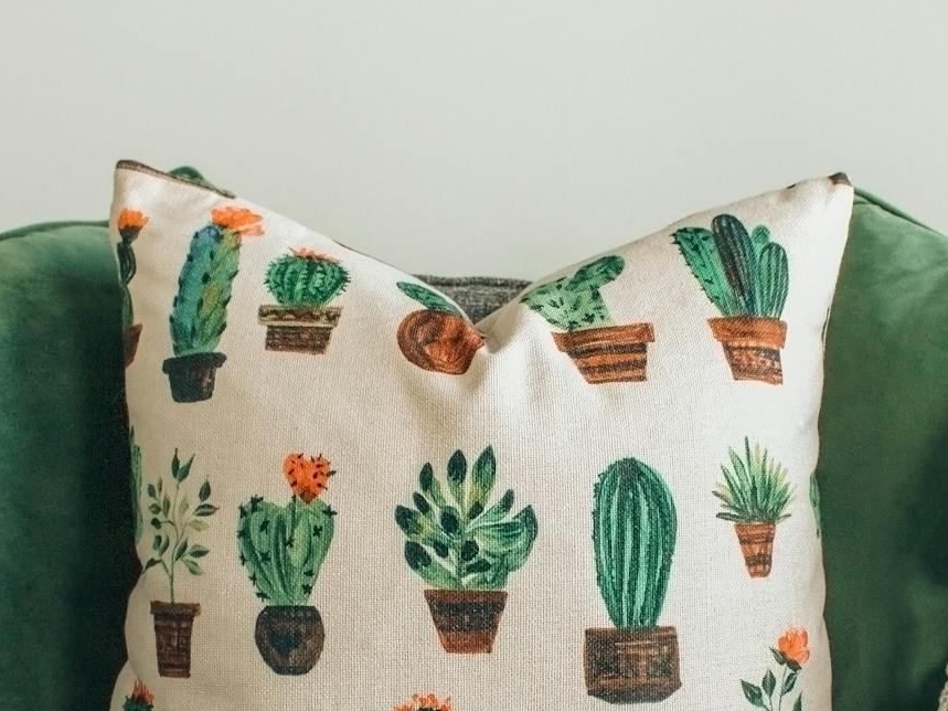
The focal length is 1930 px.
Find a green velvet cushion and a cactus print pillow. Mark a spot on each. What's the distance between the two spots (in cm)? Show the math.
Green velvet cushion: pixel (914, 575), depth: about 122.5 cm
Cactus print pillow: pixel (471, 572), depth: about 113.7 cm
Gap across the image: about 27.9 cm
Depth gap = 122.5 - 113.7 = 8.8 cm
Distance = sqrt(gap across the image^2 + depth gap^2) = sqrt(27.9^2 + 8.8^2) = 29.3 cm
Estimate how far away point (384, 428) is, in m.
1.151
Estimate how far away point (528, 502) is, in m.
1.138
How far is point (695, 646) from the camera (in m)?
1.145
